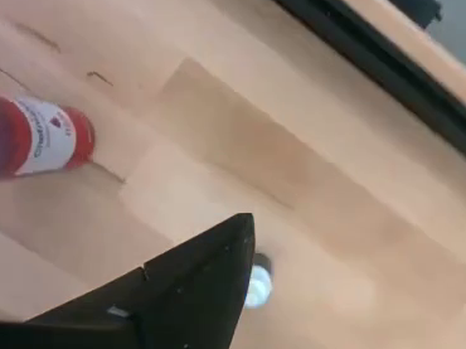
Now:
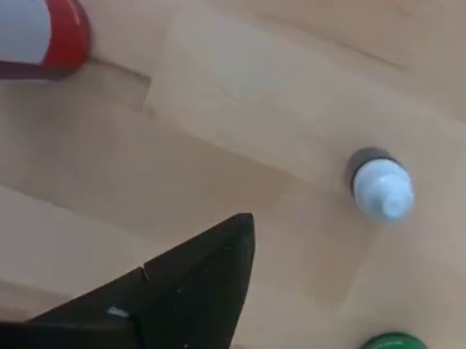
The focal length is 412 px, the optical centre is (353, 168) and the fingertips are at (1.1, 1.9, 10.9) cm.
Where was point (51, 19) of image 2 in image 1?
[75, 142]
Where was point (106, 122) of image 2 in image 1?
[89, 204]
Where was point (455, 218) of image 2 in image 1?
[306, 310]
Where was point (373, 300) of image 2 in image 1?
out of view
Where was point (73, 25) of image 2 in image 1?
[86, 143]
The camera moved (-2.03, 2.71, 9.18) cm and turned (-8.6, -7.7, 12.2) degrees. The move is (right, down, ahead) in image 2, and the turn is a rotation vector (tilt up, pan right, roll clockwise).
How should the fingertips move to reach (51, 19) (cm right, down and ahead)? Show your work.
In image 1: (75, 142)
Lens distortion: small
Corrected for the turn = (75, 142) rotated by (8.6, 7.7, -12.2) degrees = (141, 134)
Shift in y = 134 − 19 = 115 px
Pixels from centre = 134 − 168 = -34 px
Depth = (focal length × move down − pixels from centre × move ahead) ÷ shift = (412 × 2.71 − (-34) × 9.18) ÷ 115 = (1116.52 − (-312.12)) ÷ 115 = 1428.64 ÷ 115 = 12.4 cm
Right of the camera = (x − centre x) × depth ÷ focal length = (51 − 353) × 12.4 ÷ 412 = -9.1 cm
Down from the camera = (y − centre y) × depth ÷ focal length = (19 − 168) × 12.4 ÷ 412 = -4.5 cm
Offset = (right, down, depth) − fingertips = (-9.1, -4.5, 12.4) − (1.1, 1.9, 10.9) = (-10.2, -6.4, 1.5) cm
Would closing now pinch that exact spot? no
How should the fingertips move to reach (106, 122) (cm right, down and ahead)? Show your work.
In image 1: (89, 204)
Lens distortion: small
Corrected for the turn = (89, 204) rotated by (8.6, 7.7, -12.2) degrees = (169, 187)
Shift in y = 187 − 122 = 65 px
Pixels from centre = 187 − 168 = 19 px
Depth = (focal length × move down − pixels from centre × move ahead) ÷ shift = (412 × 2.71 − 19 × 9.18) ÷ 65 = (1116.52 − 174.42) ÷ 65 = 942.1 ÷ 65 = 14.5 cm
Right of the camera = (x − centre x) × depth ÷ focal length = (106 − 353) × 14.5 ÷ 412 = -8.7 cm
Down from the camera = (y − centre y) × depth ÷ focal length = (122 − 168) × 14.5 ÷ 412 = -1.6 cm
Offset = (right, down, depth) − fingertips = (-8.7, -1.6, 14.5) − (1.1, 1.9, 10.9) = (-9.8, -3.5, 3.6) cm
Would closing now pinch that exact spot? no
